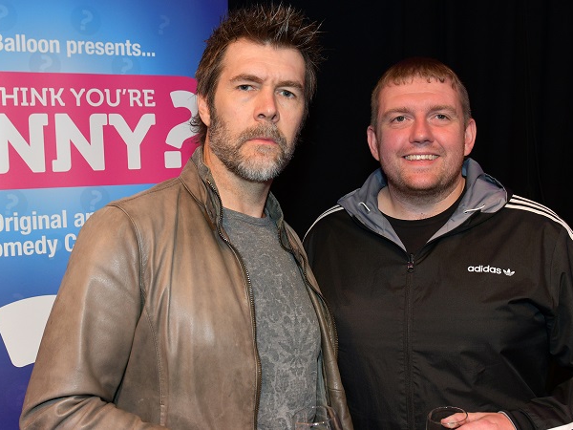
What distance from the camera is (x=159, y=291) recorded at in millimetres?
1678

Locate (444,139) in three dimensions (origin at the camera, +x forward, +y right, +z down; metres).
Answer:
(2.28, 0.54, -0.26)

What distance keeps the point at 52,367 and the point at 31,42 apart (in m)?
1.40

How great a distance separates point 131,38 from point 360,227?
1218 millimetres

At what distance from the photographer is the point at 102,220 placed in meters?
1.69

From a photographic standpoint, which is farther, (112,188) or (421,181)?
(112,188)

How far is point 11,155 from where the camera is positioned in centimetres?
240

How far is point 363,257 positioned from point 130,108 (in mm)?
1135

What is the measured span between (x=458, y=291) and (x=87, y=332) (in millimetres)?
1178

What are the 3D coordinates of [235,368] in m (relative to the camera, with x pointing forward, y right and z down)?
(1.72, -0.13, 0.40)

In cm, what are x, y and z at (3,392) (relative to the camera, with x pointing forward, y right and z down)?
(240, -104, 65)

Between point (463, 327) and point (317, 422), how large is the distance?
40.0 inches

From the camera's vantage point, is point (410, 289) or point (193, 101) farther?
point (193, 101)

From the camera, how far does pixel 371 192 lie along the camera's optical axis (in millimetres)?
2442

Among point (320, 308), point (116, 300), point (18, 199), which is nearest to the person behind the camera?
point (116, 300)

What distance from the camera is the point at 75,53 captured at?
2534 millimetres

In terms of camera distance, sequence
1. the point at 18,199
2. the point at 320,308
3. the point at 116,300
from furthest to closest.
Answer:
the point at 18,199 > the point at 320,308 > the point at 116,300

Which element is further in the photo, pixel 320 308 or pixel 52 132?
pixel 52 132

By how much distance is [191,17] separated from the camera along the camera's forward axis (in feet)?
9.32

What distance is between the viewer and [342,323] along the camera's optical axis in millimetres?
2215

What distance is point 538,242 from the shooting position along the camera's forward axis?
2.15 metres

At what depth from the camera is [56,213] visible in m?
2.52

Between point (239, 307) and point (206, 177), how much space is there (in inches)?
15.4
